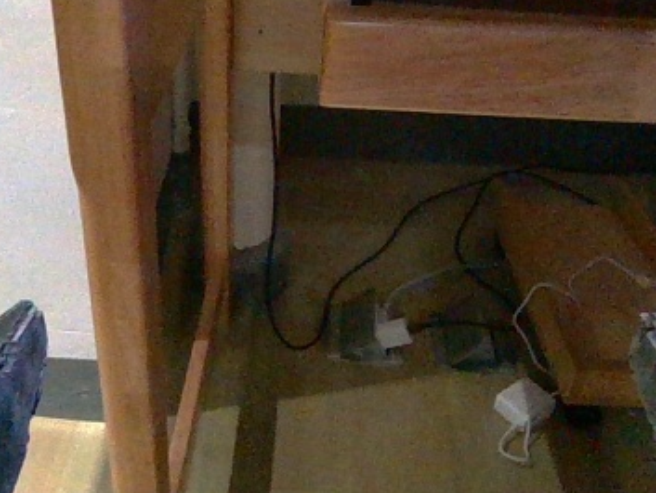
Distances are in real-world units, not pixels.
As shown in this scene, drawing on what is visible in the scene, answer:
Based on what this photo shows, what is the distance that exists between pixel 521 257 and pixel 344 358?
1.106 feet

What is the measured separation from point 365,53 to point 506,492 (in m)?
0.75

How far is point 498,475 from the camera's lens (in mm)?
965

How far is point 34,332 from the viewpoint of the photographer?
0.311ft

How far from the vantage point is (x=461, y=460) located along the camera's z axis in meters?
0.98

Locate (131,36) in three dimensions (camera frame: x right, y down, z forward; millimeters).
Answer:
(-100, -106, 362)

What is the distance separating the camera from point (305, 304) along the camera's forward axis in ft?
3.83

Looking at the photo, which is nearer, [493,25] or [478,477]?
[493,25]

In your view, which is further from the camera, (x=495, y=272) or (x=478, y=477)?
(x=495, y=272)

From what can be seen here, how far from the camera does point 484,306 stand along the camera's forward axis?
3.938 ft

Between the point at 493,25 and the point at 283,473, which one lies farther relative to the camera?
the point at 283,473

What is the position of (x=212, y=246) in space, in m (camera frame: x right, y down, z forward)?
(-0.161, -0.001, 1.026)

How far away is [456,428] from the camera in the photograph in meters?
1.01

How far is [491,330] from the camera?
1155 mm

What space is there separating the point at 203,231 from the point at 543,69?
0.75 meters

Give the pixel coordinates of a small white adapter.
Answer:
(524, 402)

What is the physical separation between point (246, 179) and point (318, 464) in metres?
0.38

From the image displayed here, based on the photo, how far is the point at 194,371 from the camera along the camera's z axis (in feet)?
3.06
